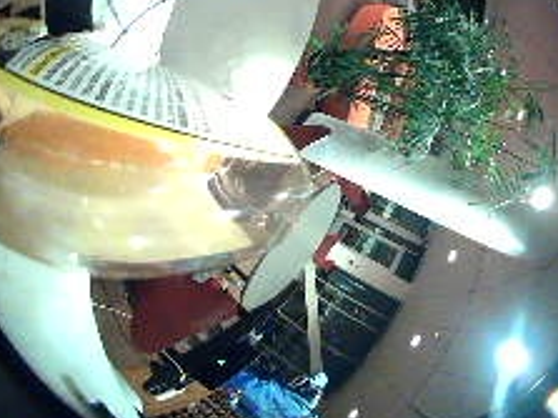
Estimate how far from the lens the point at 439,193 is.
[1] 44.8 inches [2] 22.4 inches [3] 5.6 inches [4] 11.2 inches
1
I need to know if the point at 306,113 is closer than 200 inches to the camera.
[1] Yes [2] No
1
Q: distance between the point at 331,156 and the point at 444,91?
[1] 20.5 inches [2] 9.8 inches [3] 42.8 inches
3
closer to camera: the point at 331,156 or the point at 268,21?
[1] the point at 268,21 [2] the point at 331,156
1
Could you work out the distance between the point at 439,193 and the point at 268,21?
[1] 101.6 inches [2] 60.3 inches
2
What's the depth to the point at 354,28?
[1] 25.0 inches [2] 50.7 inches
2
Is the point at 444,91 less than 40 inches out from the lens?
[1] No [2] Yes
2
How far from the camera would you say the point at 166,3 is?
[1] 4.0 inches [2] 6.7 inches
1
